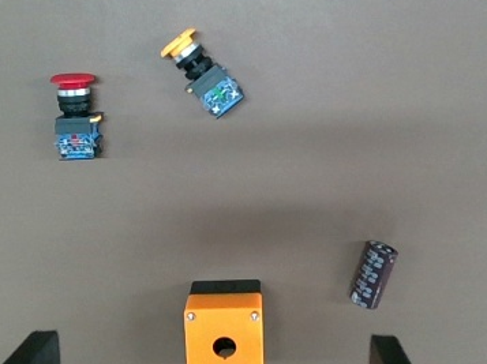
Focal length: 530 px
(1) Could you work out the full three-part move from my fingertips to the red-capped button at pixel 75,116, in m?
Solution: 0.152 meters left; 0.058 meters up; 0.338 meters forward.
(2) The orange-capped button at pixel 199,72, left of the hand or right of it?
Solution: Left.
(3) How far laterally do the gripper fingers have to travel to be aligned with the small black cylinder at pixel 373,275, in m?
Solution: 0.130 meters right.
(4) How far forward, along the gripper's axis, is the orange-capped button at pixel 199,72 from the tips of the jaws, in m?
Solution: Approximately 0.327 meters.
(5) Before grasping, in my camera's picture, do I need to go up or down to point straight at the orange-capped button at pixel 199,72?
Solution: Up.
